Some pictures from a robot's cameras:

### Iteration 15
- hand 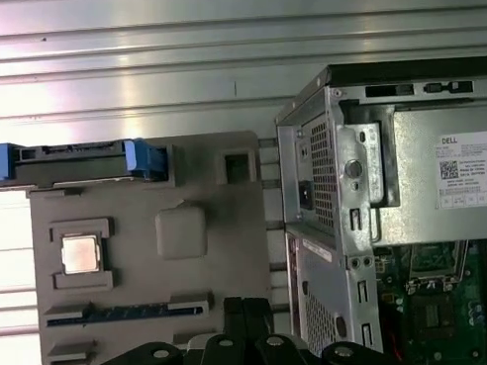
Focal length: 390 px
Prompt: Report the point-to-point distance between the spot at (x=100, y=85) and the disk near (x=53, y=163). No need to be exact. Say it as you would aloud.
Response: One hundred seventy-eight millimetres.

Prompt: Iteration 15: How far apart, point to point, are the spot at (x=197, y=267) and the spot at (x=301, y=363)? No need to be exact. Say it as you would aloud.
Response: Two hundred seventy-five millimetres.


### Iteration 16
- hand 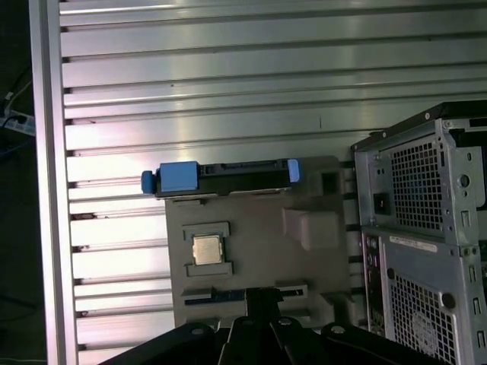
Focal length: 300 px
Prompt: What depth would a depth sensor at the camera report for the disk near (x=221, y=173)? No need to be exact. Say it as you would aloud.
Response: Two hundred twenty-three millimetres.

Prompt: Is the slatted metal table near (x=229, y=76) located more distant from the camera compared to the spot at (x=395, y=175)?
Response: Yes.

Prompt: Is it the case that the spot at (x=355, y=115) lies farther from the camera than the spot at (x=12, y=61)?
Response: No.


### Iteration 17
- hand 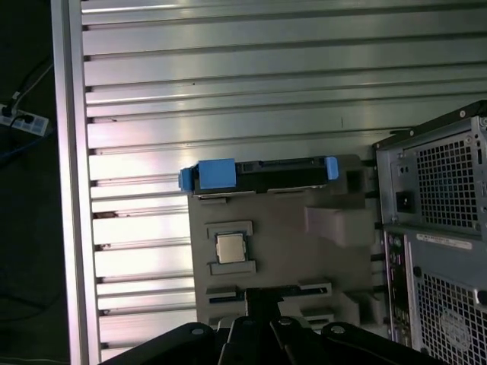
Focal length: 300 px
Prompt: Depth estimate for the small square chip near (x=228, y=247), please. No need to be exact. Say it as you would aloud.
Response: Three hundred fifty-four millimetres.


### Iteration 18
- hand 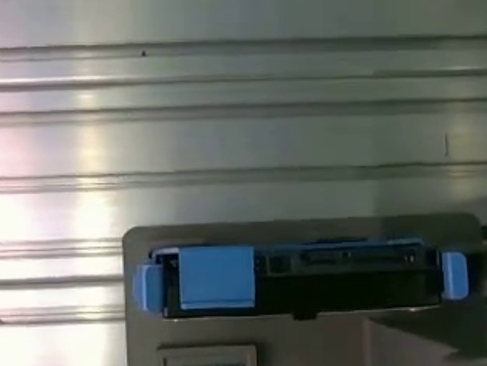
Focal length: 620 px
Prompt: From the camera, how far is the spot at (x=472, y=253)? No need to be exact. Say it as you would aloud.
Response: Three hundred forty-seven millimetres.

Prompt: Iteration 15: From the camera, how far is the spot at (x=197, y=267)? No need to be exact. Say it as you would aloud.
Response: Three hundred sixty-nine millimetres.

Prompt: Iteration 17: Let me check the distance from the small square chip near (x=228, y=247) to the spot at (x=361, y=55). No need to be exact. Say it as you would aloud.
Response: Two hundred ninety-nine millimetres.

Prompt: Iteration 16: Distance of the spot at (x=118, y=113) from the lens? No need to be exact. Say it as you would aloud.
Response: Three hundred eighty millimetres.

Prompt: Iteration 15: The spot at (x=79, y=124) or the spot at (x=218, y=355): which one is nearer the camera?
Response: The spot at (x=218, y=355).

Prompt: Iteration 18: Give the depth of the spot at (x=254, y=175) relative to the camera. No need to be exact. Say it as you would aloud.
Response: Three hundred eighty-two millimetres.

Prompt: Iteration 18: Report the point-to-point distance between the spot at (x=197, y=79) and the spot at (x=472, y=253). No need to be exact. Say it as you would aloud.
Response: One hundred eighty-nine millimetres.

